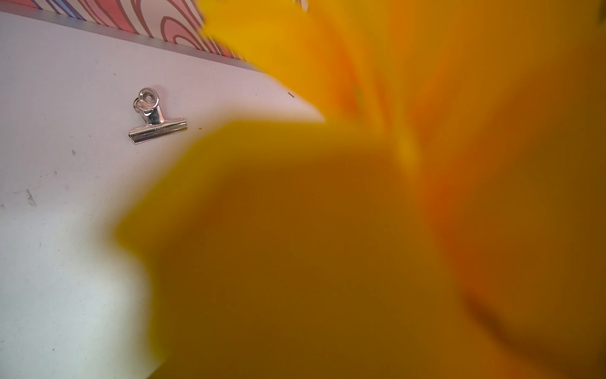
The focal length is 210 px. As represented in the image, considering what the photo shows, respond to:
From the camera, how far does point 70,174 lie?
0.223m

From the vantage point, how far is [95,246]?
0.704ft

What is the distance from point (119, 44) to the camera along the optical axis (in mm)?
291

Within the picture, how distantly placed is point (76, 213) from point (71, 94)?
135 millimetres

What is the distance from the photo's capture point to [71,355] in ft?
0.607

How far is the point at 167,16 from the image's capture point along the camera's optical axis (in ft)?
1.025

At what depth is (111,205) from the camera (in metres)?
0.231

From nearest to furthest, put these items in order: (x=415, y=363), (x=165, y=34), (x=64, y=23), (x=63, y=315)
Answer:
(x=415, y=363)
(x=63, y=315)
(x=64, y=23)
(x=165, y=34)

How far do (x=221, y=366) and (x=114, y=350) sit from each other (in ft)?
0.670

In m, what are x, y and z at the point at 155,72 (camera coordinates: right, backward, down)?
(-0.211, -0.302, -0.153)

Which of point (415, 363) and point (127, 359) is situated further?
point (127, 359)

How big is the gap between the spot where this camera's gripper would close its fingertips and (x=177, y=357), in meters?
0.195

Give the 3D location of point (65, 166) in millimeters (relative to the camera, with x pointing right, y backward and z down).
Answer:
(-251, -223, -20)

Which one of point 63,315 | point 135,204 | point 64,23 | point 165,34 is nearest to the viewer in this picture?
point 63,315

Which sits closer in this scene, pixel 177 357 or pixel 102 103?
pixel 177 357

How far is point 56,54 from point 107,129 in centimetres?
10.3

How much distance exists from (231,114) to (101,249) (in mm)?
229

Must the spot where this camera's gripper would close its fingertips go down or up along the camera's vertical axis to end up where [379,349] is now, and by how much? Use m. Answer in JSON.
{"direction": "down", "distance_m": 0.042}

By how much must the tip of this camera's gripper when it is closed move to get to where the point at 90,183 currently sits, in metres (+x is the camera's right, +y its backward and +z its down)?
(-0.230, -0.133, -0.054)

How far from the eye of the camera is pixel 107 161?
0.794 feet

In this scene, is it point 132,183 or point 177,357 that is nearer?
point 177,357

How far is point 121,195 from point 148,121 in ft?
0.308

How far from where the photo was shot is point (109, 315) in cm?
20.4

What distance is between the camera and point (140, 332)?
0.690 feet

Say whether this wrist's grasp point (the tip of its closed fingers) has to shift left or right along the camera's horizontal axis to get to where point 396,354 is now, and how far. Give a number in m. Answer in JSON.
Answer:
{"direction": "right", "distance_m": 0.031}

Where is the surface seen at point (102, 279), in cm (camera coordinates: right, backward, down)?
(-19.8, -20.9, 8.6)

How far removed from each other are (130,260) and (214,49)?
1.086 ft
